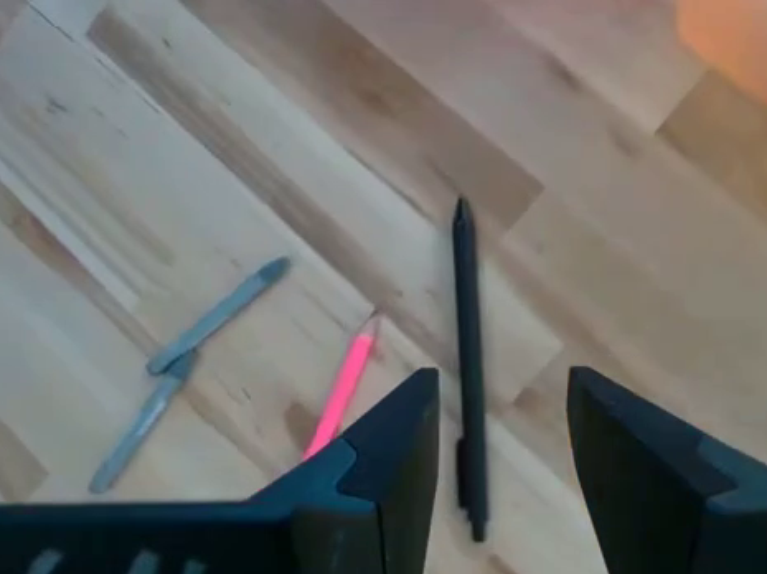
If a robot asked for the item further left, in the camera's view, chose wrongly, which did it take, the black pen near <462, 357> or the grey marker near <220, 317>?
the black pen

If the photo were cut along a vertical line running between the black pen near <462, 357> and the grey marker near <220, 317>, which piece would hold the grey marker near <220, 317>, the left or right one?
left

